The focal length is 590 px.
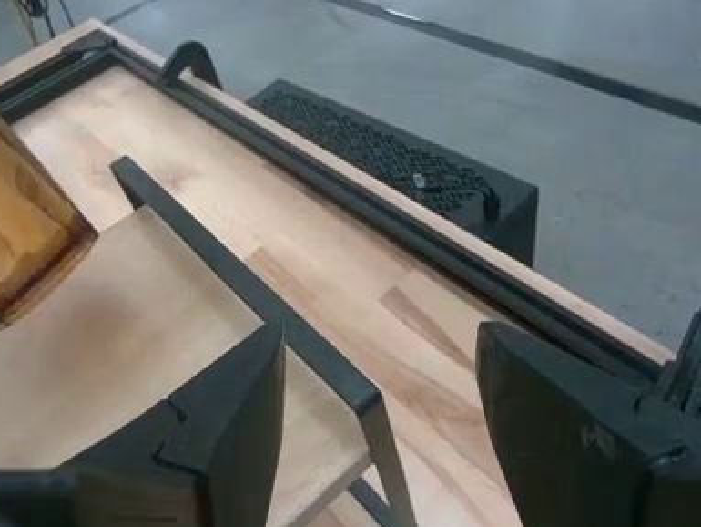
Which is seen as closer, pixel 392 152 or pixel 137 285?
pixel 137 285

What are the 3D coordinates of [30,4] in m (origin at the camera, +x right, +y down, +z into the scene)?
(-0.760, -0.612, 1.342)

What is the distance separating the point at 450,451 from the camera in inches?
14.44

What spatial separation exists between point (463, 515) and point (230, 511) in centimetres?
30.5

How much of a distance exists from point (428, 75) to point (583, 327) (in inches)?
74.92

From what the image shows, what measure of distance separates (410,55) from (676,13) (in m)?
0.953

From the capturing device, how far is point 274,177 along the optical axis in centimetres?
56.1

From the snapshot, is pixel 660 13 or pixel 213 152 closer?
pixel 213 152

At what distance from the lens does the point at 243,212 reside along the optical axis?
53.7 centimetres

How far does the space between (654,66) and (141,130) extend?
73.33 inches

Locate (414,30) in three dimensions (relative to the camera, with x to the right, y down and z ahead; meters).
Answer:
(0.255, -0.941, 2.373)

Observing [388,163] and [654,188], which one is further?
[654,188]

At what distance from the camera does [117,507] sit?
1.63 inches

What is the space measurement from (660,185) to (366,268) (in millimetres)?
1431

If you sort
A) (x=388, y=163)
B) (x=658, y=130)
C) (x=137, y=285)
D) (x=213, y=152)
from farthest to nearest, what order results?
(x=658, y=130)
(x=388, y=163)
(x=213, y=152)
(x=137, y=285)

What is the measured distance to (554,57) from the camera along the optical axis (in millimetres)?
2086

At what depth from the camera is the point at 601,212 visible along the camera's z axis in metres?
1.594

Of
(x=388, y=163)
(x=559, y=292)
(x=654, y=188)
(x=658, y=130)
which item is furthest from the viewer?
(x=658, y=130)

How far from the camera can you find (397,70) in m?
2.197

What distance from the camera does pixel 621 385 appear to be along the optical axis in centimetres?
8.0

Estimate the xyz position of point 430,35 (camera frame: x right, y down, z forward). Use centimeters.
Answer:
(31.3, -89.7, 231.9)

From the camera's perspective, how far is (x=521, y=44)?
2.174 m

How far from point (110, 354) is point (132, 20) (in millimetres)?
3095
